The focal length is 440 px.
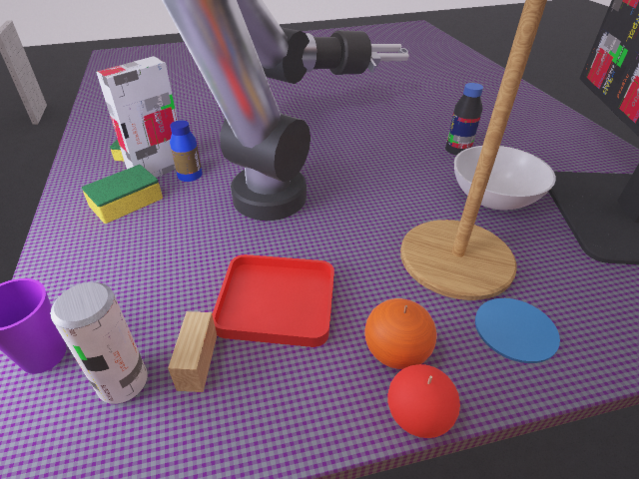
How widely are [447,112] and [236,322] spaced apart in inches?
27.45

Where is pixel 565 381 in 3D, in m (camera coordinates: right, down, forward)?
(0.260, 0.151, 0.481)

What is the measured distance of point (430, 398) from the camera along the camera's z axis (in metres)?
0.40

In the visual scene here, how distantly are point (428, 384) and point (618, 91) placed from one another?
0.60 m

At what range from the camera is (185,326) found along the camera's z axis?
46.6cm

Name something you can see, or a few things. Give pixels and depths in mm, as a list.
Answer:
- tray (276, 300): 550 mm
- bottle (185, 152): 717 mm
- box (141, 113): 685 mm
- cup (26, 335): 421 mm

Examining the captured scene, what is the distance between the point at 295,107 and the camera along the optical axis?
0.98 m

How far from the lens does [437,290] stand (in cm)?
56.4

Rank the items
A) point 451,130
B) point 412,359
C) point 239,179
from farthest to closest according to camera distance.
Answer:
point 451,130 → point 239,179 → point 412,359

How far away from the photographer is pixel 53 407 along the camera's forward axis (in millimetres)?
438

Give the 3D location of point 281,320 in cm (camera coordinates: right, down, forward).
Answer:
(-4.7, 9.8, 52.7)

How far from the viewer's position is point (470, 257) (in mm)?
602

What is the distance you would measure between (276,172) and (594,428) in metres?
1.36

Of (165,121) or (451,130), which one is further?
(451,130)

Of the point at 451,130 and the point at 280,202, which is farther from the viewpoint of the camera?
the point at 451,130

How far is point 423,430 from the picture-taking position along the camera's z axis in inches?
15.67

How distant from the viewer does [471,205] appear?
547 millimetres

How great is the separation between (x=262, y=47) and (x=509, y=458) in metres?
1.30
